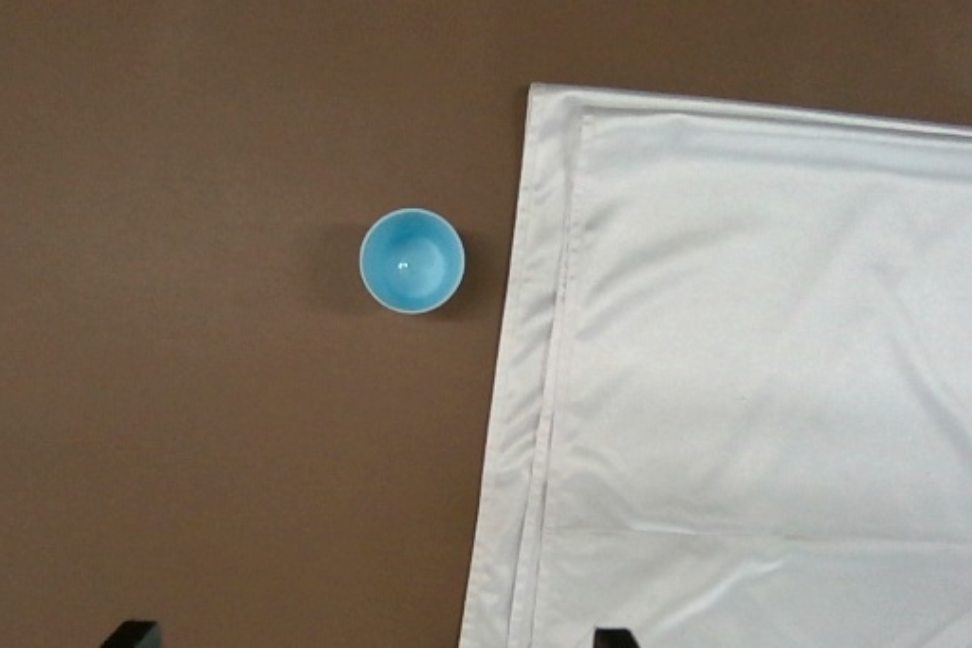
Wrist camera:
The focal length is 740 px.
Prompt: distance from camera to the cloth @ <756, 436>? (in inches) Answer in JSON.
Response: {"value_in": 24.9}

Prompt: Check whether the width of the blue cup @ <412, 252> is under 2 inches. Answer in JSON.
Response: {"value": false}

